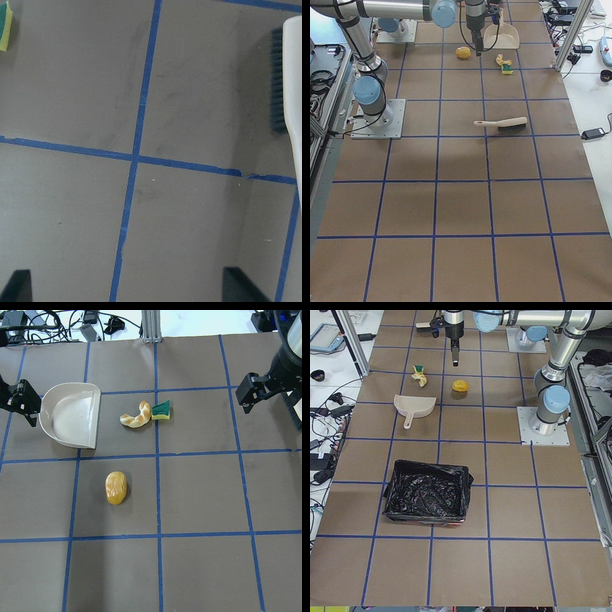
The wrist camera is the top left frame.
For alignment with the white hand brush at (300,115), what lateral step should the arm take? right 23 cm
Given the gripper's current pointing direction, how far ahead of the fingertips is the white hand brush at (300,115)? 24 cm
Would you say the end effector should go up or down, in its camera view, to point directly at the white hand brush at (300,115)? up
